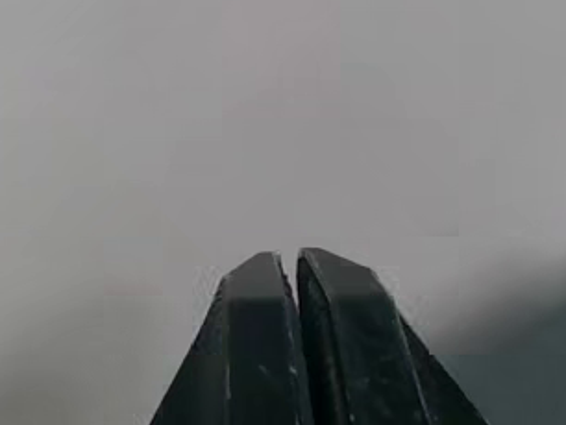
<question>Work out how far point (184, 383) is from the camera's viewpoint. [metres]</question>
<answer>0.069</answer>
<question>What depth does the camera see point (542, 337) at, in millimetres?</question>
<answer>153</answer>
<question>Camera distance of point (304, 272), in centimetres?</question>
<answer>8.5</answer>
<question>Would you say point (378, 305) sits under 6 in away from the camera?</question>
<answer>Yes.</answer>
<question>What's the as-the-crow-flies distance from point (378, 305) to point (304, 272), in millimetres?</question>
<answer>12</answer>
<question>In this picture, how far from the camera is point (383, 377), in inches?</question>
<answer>2.7</answer>
